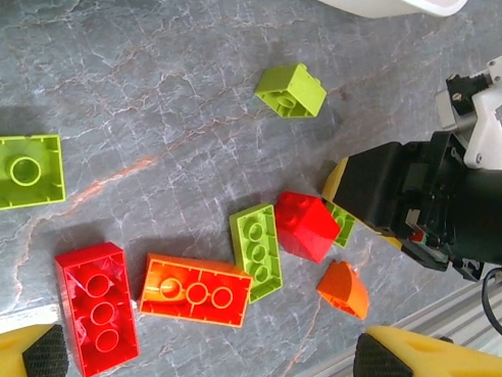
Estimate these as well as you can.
Determine whether the red brick at x=97, y=307 is narrower than 9 cm.

Yes.

Determine whether the orange brick at x=195, y=291 is narrower than 1.6 cm.

No.

Whats the length of the orange brick at x=195, y=291

6.5 cm.

Estimate how far from the lens the red brick at x=97, y=307 is.

21.0 cm.

